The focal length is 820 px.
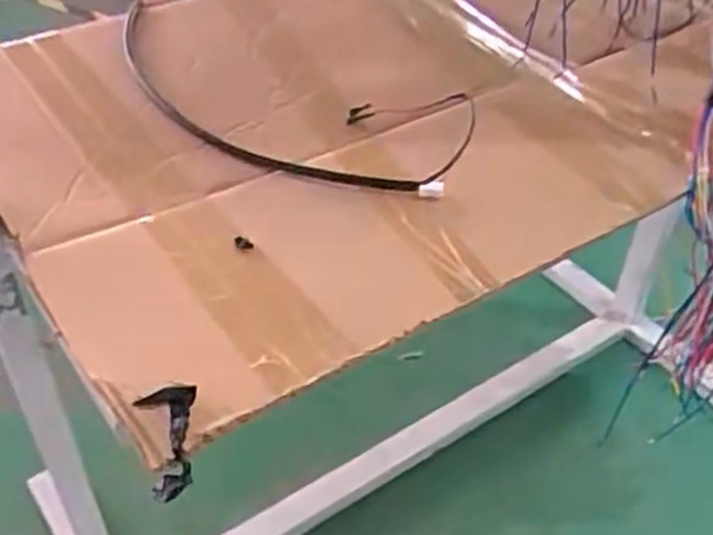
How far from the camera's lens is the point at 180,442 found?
1.518ft

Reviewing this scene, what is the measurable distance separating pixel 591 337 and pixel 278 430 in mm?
512

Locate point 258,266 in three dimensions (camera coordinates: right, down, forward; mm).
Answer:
(-67, 0, 566)

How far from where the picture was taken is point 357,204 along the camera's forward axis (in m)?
0.611

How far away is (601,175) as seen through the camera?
2.105 ft

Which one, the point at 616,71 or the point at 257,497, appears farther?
the point at 257,497

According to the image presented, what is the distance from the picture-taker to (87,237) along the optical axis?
0.589 meters

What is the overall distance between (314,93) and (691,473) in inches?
28.95

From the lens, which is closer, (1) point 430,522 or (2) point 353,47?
(2) point 353,47

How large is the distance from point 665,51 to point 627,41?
2.45 inches

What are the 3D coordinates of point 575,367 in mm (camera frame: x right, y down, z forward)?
(338, 155, 1243)

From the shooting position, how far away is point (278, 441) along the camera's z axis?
1261 mm

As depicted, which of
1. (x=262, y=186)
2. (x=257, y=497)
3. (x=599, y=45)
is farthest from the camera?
(x=257, y=497)

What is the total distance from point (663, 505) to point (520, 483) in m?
0.191

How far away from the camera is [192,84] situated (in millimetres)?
751

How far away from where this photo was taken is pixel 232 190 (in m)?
0.624

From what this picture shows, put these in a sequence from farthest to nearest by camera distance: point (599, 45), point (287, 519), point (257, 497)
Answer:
1. point (257, 497)
2. point (287, 519)
3. point (599, 45)

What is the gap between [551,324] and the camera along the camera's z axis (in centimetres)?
127.9

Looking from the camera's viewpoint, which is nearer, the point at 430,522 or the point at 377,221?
the point at 377,221

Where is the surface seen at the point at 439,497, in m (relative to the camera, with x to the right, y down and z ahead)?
(0.115, 0.318, 1.116)

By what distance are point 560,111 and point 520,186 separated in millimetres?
101

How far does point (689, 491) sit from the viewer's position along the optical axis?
106.8 cm

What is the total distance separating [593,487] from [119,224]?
2.580 ft
